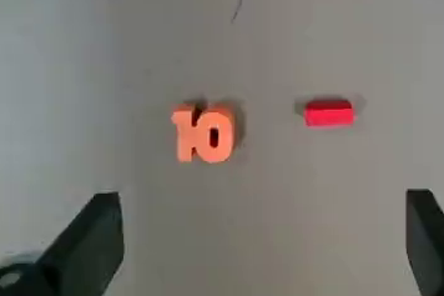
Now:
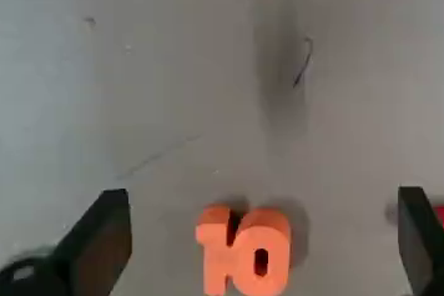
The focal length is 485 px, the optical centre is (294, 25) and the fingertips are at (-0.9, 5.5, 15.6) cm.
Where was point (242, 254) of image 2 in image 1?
[202, 131]
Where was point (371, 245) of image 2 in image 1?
[287, 129]
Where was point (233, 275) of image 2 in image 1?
[197, 146]
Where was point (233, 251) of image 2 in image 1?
[196, 130]
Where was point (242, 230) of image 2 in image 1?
[202, 115]
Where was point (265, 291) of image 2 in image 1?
[217, 157]
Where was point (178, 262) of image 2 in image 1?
[161, 142]
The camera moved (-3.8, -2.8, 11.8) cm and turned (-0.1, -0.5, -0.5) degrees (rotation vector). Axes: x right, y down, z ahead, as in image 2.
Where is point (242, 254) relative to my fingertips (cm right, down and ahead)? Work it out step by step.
Match in image 1: (202, 131)
Lens distortion: small
Without the rotation = (202, 131) rotated by (0.1, 0.5, 0.5) degrees = (205, 129)
Disparity in y = 129 − 254 = -125 px
Pixels from centre = 129 − 25 = 104 px
Depth = (focal length × move down − pixels from centre × move ahead) ÷ disparity = (485 × (-2.8) − 104 × 11.8) ÷ (-125) = (-1358 − 1227.2) ÷ (-125) = -2585.2 ÷ (-125) = 20.7 cm
Right of the camera = (x − centre x) × depth ÷ focal length = (242 − 294) × 20.7 ÷ 485 = -2.2 cm
Down from the camera = (y − centre y) × depth ÷ focal length = (254 − 25) × 20.7 ÷ 485 = 9.8 cm
Offset = (right, down, depth) − fingertips = (-2.2, 9.8, 20.7) − (-0.9, 5.5, 15.6) = (-1.3, 4.3, 5.1) cm
Is that point where the fingertips would close? no
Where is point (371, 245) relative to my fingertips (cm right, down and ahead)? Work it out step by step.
Match in image 1: (287, 129)
Lens distortion: small
Without the rotation = (287, 129) rotated by (0.1, 0.5, 0.5) degrees = (290, 128)
Disparity in y = 128 − 245 = -117 px
Pixels from centre = 128 − 25 = 103 px
Depth = (focal length × move down − pixels from centre × move ahead) ÷ disparity = (485 × (-2.8) − 103 × 11.8) ÷ (-117) = (-1358 − 1215.4) ÷ (-117) = -2573.4 ÷ (-117) = 22.0 cm
Right of the camera = (x − centre x) × depth ÷ focal length = (371 − 294) × 22.0 ÷ 485 = 3.5 cm
Down from the camera = (y − centre y) × depth ÷ focal length = (245 − 25) × 22.0 ÷ 485 = 10.0 cm
Offset = (right, down, depth) − fingertips = (3.5, 10.0, 22.0) − (-0.9, 5.5, 15.6) = (4.4, 4.5, 6.4) cm
Is that point where the fingertips would close? no
